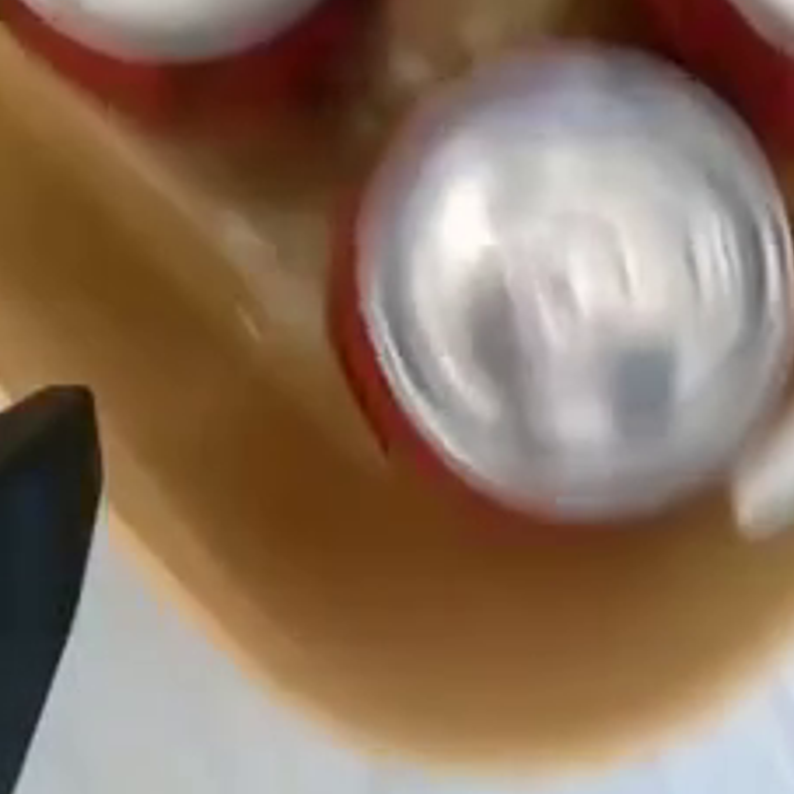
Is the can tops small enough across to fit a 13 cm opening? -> Yep.
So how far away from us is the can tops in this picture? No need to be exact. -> 15 cm.
